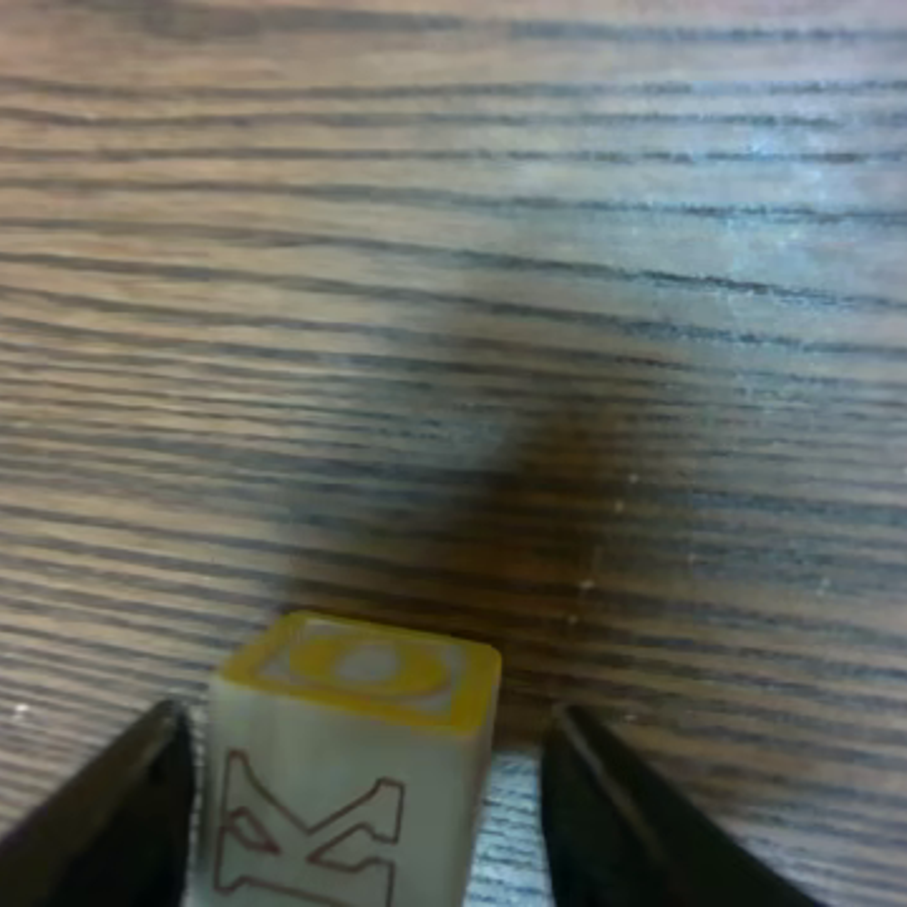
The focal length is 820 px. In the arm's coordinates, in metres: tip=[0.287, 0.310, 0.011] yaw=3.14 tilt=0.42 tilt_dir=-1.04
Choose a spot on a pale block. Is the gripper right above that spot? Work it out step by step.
Pale block: pixel (351, 704)
Spot straight below the gripper: (360, 750)
Gap right in the picture ≈ 0.001 m
Gap up in the picture ≈ 0.009 m
Picture right, in the arm's axes = (cos(yaw), sin(yaw)) = (cos(3.14), sin(3.14)) = (-1.000, 0.002)
Picture up, in the arm's axes = (-sin(yaw), cos(yaw)) = (-0.002, -1.000)
Move = gap right · picture right + gap up · picture up = 0.001 · (-1.000, 0.002) + 0.009 · (-0.002, -1.000) = (-0.001, -0.009) m
Target = tip + move = (0.287, 0.310) + (-0.001, -0.009) = (0.286, 0.301) m
Distance to move = √((-0.001)² + (-0.009)²) = 0.009 m
Lined up (within 0.02 m)? 0.009 < 0.02, so yes
